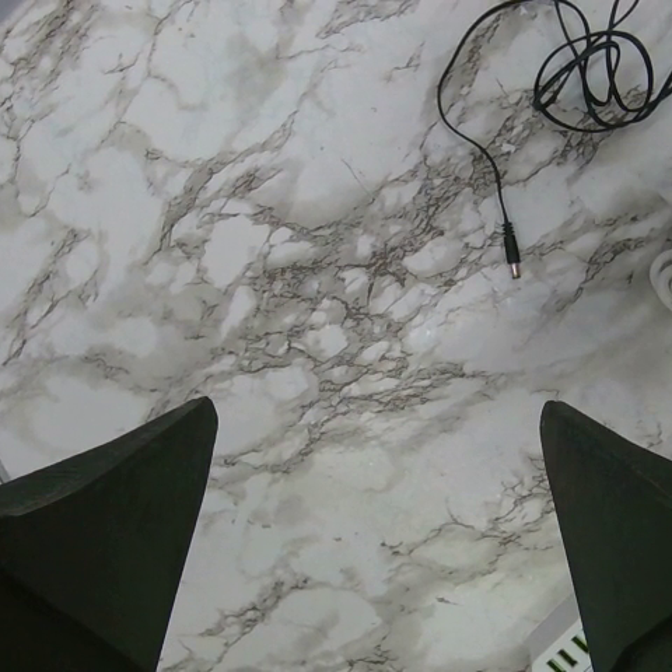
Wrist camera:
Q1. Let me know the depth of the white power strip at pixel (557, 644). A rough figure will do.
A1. approximately 330 mm

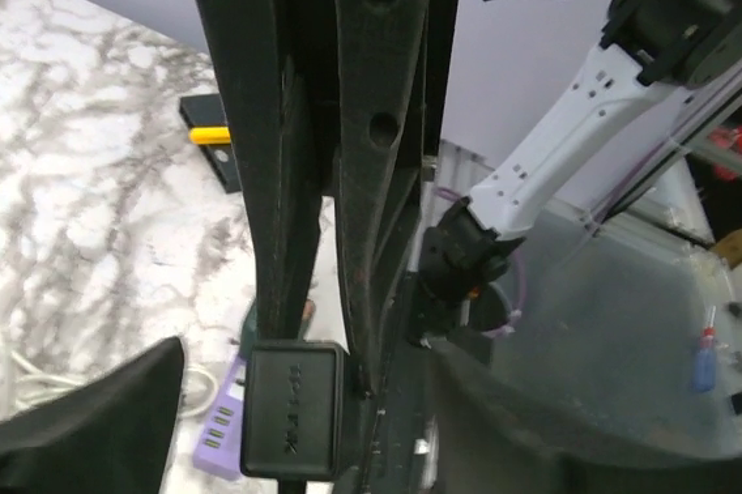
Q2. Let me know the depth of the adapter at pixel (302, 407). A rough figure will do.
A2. approximately 130 mm

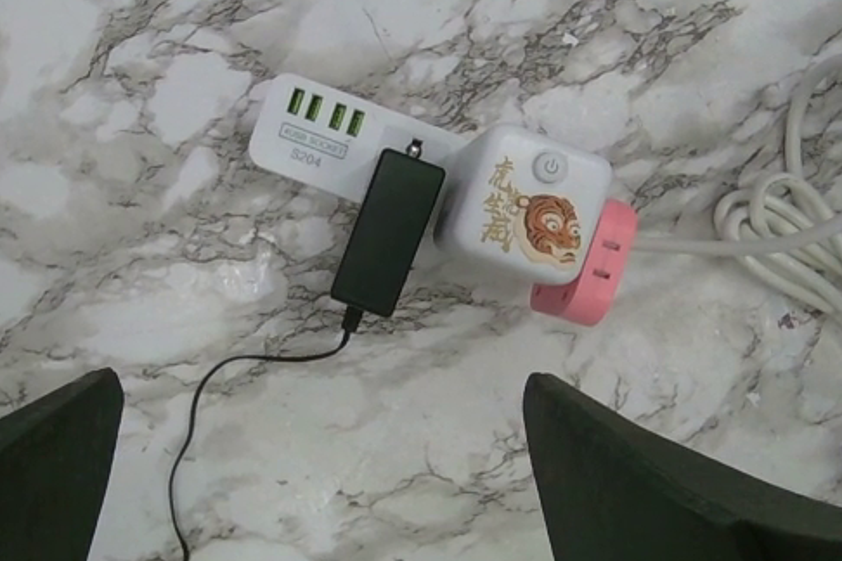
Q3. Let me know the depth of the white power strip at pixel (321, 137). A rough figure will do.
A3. approximately 337 mm

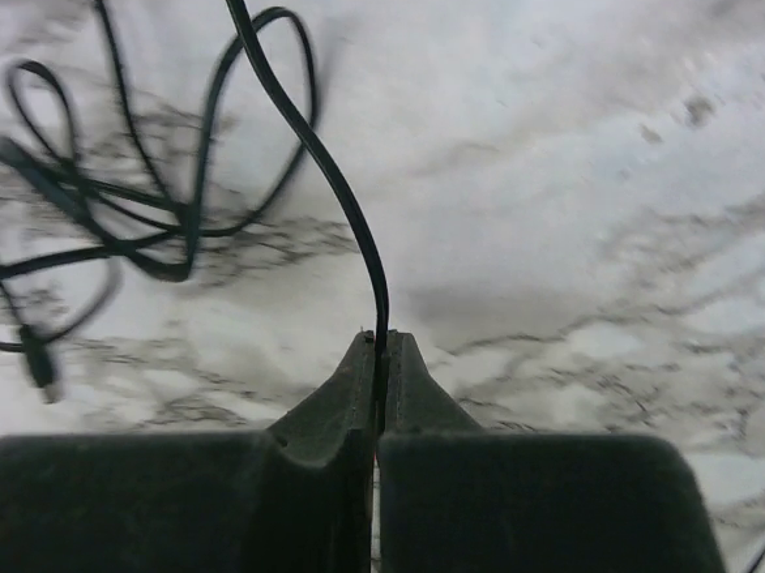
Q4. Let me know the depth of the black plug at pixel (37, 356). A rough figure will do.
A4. approximately 206 mm

